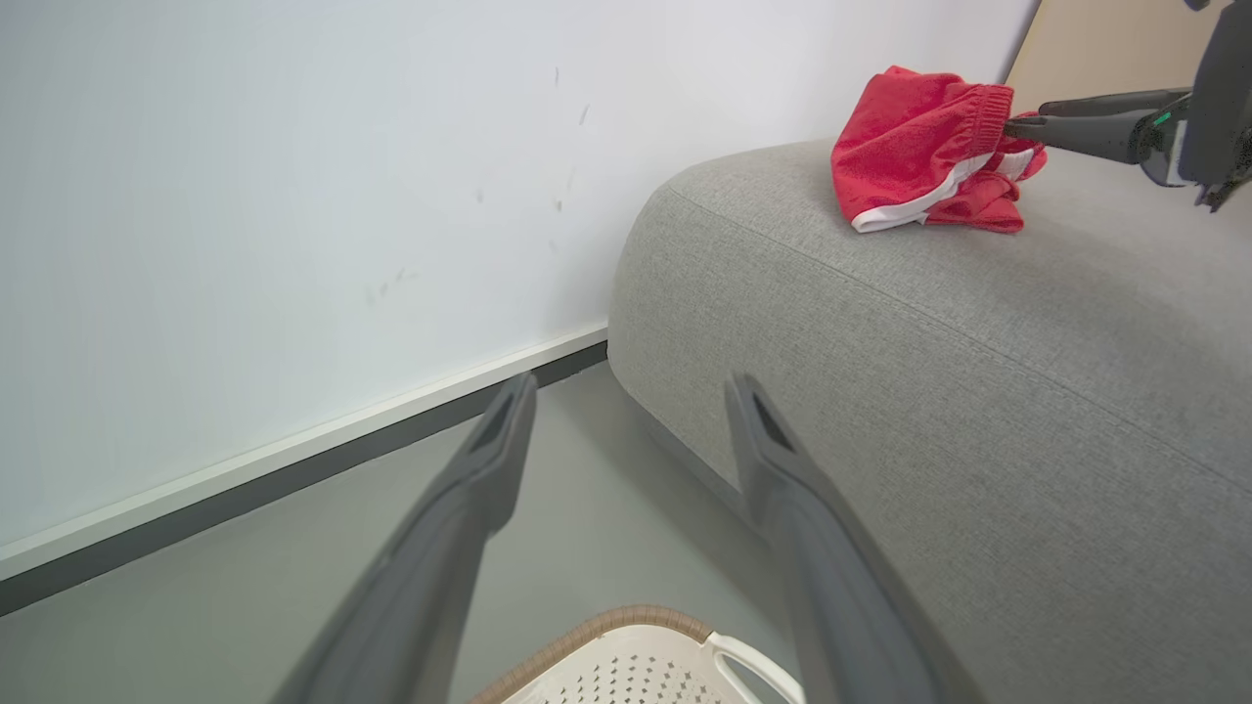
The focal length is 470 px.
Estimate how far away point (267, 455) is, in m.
0.439
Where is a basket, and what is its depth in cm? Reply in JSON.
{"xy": [641, 656], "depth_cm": 31.9}
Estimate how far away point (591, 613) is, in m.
0.434
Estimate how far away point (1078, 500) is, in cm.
24.4
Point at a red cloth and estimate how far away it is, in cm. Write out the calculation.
Location: (927, 164)
Edge pixels: (938, 222), (939, 74)
Span in pixels = √((939 - 938)² + (222 - 74)²) = 148 px
Physical span ≈ 10.3 cm
Depth = focal length · physical span / span in pixels = 470 · 10.3 / 148 = 32.7 cm
